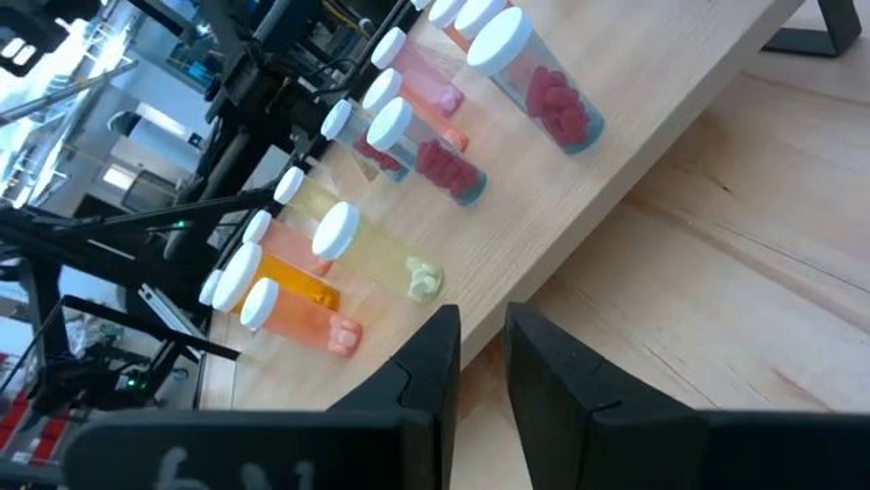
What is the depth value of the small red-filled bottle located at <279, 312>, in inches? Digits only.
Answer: 9.2
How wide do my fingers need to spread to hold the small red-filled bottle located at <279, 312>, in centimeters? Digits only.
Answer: 2.4
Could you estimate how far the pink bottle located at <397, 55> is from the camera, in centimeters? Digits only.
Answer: 27.0
